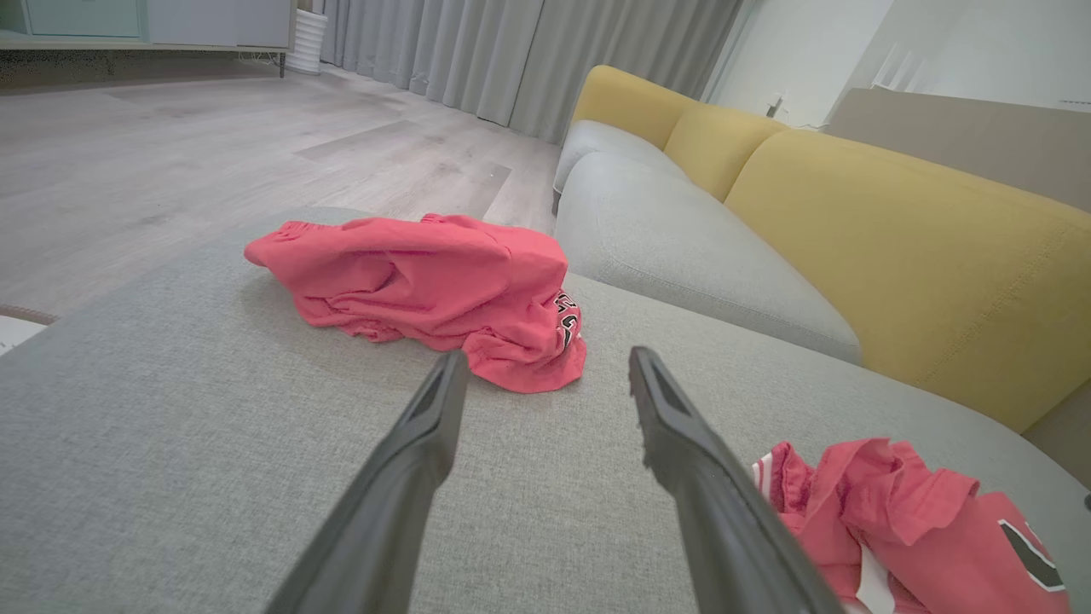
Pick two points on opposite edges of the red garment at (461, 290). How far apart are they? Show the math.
True span ≈ 23.3 cm
Opposite edges: (278, 230), (579, 329)
Span in pixels = sqrt((579 - 278)^2 + (329 - 230)^2) = 317 px
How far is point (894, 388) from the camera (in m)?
0.512
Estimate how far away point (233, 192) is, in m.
1.139
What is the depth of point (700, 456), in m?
0.072
